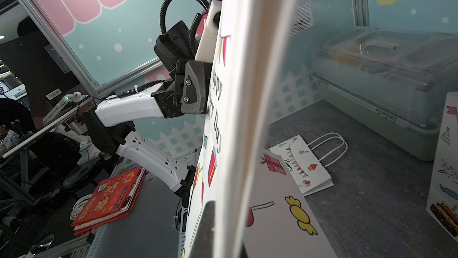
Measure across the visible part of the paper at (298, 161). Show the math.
Actual size ≈ 19.9 cm
Edge pixels: (284, 141), (320, 190)
Apparent size = √((320 − 284)² + (190 − 141)²) = 61 px
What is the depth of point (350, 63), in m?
0.570
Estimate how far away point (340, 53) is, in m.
0.616
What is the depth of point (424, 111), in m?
0.405
